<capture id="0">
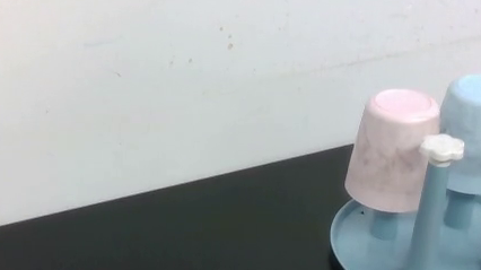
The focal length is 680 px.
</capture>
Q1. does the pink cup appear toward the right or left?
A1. right

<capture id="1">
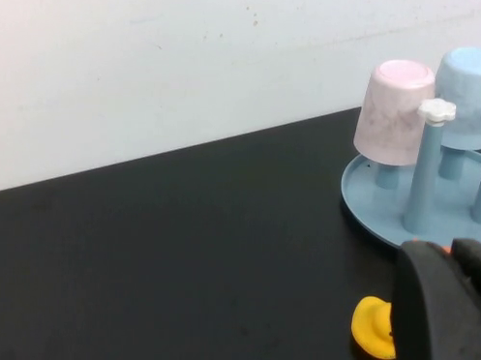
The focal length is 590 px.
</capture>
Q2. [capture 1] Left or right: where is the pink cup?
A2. right

